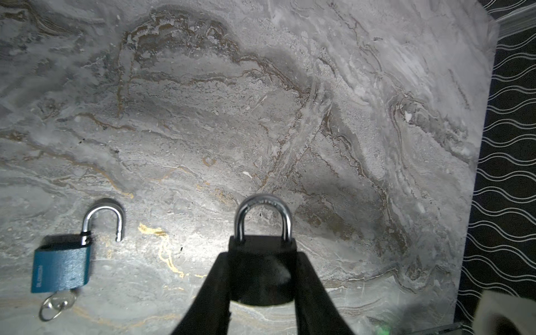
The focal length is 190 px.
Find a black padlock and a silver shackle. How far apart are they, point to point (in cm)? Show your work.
Black padlock: pixel (261, 255), depth ≈ 8.2 cm
Silver shackle: pixel (244, 208), depth ≈ 8.8 cm
Offset in the image plane ≈ 1.9 cm
Depth offset = 8.8 − 8.2 = 0.6 cm
Straight-line distance = √(offset in the image plane² + depth offset²) = √(1.9² + 0.6²) = 2.0 cm
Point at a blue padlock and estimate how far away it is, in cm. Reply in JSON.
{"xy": [62, 260], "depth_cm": 16.4}
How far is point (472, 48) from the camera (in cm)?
43.5
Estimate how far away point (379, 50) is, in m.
0.319
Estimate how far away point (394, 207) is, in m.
0.352
